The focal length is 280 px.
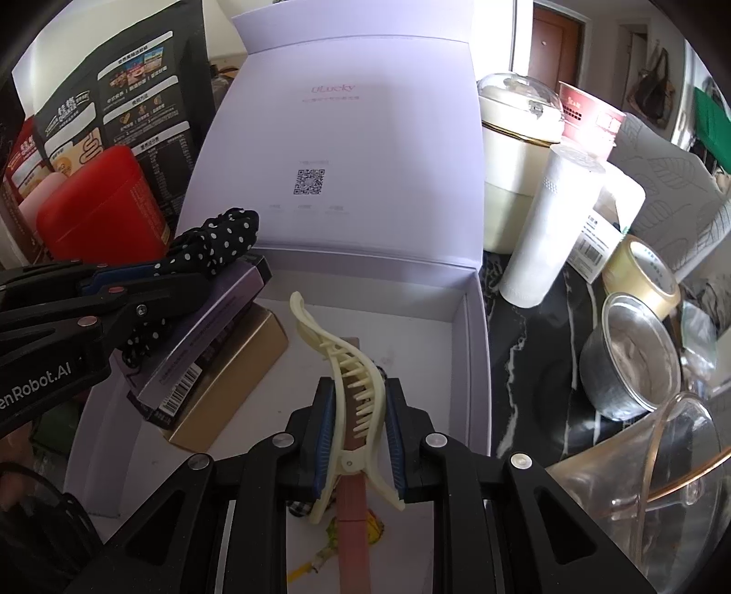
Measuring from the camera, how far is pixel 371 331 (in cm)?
19.5

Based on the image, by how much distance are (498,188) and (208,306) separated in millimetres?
211

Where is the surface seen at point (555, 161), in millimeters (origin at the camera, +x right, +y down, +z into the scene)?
(116, -89, 118)

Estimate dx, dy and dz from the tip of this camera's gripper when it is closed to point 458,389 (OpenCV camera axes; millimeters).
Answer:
(56, 8, 22)

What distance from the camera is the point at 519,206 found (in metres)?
0.185

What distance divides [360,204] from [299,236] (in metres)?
0.042

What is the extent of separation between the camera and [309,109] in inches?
6.66

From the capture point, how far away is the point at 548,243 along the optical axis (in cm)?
15.9

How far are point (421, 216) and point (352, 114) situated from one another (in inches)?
3.70

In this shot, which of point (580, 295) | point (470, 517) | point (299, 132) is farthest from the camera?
point (580, 295)

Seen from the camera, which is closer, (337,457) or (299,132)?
(337,457)

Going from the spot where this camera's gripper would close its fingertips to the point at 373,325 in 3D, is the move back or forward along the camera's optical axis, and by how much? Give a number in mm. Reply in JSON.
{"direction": "forward", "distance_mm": 69}

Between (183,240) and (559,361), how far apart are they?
0.851 feet

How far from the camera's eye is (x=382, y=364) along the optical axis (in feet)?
0.592

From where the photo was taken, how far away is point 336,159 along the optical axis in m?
0.164

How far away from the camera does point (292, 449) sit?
7.3 centimetres

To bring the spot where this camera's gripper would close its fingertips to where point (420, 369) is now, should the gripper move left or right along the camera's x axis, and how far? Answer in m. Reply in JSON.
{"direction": "right", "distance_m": 0.038}

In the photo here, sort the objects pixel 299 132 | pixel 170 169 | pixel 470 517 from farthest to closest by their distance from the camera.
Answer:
pixel 170 169 → pixel 299 132 → pixel 470 517

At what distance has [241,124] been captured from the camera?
17.8 cm

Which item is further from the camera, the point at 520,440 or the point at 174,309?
the point at 520,440

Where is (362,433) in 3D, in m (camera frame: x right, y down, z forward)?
(0.001, 0.048, 0.105)

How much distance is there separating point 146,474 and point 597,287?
436mm

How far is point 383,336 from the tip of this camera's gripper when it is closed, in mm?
68

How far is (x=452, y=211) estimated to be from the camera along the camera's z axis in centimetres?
15.4

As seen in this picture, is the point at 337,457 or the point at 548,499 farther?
the point at 337,457

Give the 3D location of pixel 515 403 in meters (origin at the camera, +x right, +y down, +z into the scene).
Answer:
(0.105, 0.062, 0.162)

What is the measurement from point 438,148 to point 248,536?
0.204 meters
